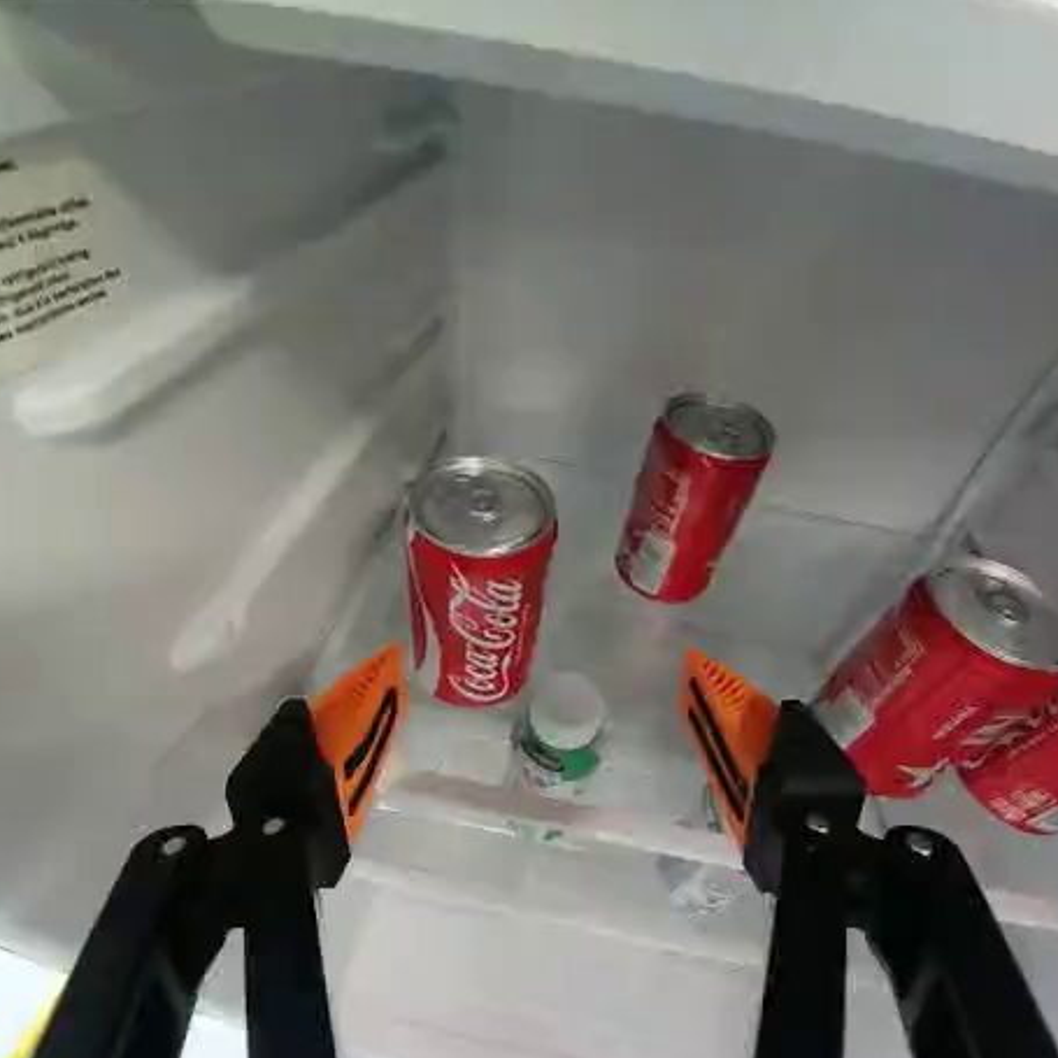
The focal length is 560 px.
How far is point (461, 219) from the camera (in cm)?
32.3
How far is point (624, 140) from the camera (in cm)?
28.8
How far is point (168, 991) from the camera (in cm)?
9.9
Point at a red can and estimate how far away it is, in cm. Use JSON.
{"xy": [482, 598], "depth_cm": 20.2}
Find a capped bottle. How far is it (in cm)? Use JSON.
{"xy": [563, 728], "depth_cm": 29.8}
